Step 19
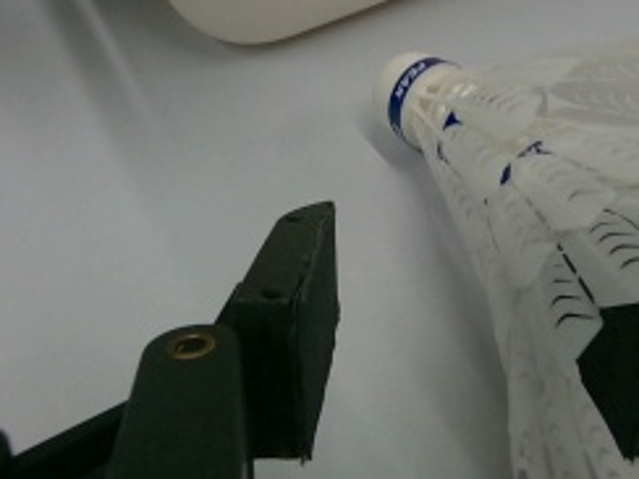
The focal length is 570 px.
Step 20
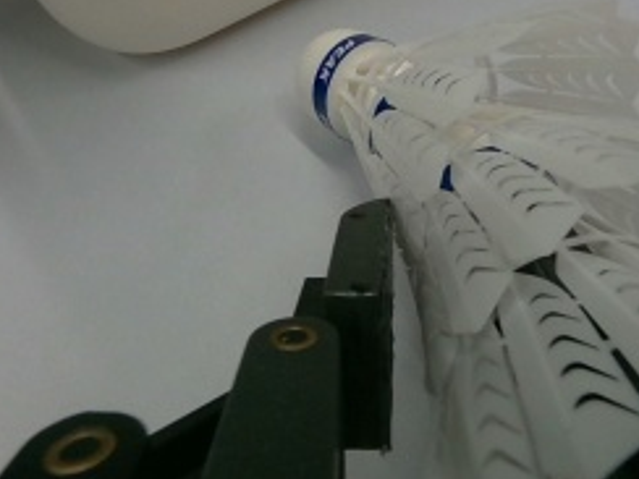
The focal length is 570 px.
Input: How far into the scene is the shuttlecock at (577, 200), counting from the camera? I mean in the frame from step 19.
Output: 3.4 inches
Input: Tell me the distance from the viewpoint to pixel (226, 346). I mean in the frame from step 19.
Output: 2.8 inches
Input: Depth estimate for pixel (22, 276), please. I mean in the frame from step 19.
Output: 6.5 inches
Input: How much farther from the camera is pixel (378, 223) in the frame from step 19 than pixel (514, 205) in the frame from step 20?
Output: 2.9 inches
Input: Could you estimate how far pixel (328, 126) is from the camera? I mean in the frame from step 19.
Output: 7.2 inches
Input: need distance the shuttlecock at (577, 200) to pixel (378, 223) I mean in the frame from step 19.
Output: 2.9 inches
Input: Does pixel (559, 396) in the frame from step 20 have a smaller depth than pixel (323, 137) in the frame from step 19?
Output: yep
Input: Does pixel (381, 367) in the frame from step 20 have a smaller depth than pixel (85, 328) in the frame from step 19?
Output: yep
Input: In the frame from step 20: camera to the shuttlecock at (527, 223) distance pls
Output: 3.1 inches
